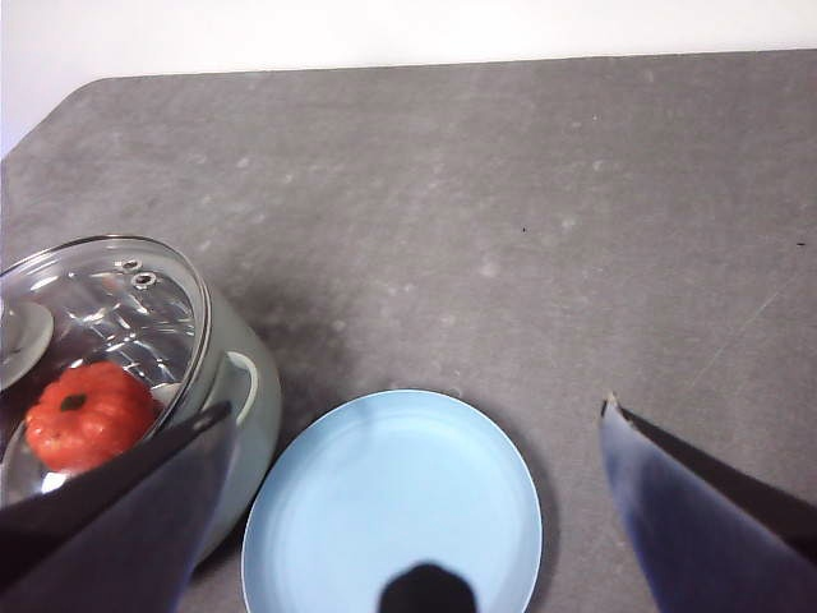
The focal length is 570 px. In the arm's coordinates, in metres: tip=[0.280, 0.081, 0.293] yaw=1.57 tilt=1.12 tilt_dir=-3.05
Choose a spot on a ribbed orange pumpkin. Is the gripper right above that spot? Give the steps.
Ribbed orange pumpkin: at (89, 415)
Where the gripper would land: below the picture
Gap right in the picture: about -0.250 m
Gap up in the picture: about 0.130 m
Picture right, in the arm's axes = (cos(yaw), sin(yaw)) = (cos(1.57), sin(1.57)) = (0.001, 1.000)
Picture up, in the arm's axes = (-sin(yaw), cos(yaw)) = (-1.000, 0.001)
Move = gap right * picture right + gap up * picture up = -0.250 * (0.001, 1.000) + 0.130 * (-1.000, 0.001) = (-0.130, -0.250) m
Goal = tip + move = (0.280, 0.081) + (-0.130, -0.250) = (0.150, -0.169) m
Distance to move = sqrt((-0.130)^2 + (-0.250)^2) = 0.282 m
Lined up (within 0.02 m)? 0.282 >= 0.02, so no
